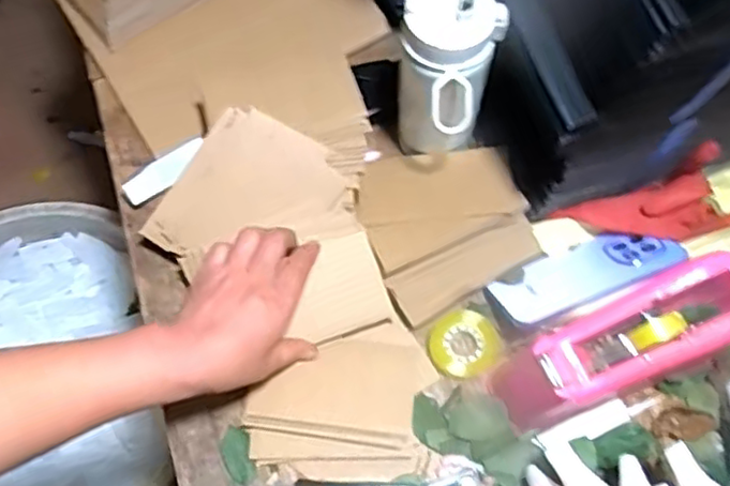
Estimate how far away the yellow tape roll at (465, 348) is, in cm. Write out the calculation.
Edge pixels: (425, 345), (504, 345)
True size ≈ 7.0 cm
Size in the image = 504 - 425 = 79 px
Focal length ≈ 690 px
Distance from the camera = focal length * true size / size in the image = 690 * 7.0 / 79 = 61.1 cm
